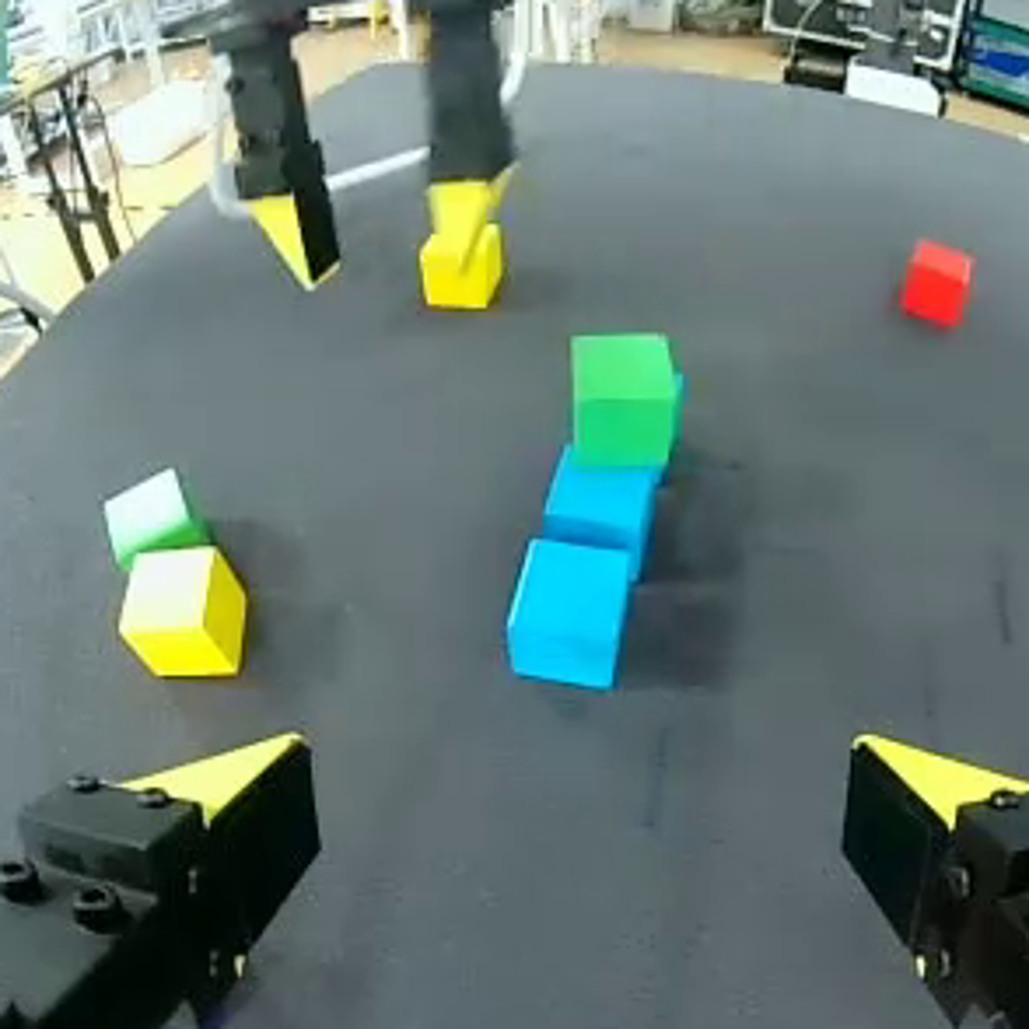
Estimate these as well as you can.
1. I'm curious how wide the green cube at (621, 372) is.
2.9cm.
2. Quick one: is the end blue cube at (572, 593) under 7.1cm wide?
Yes.
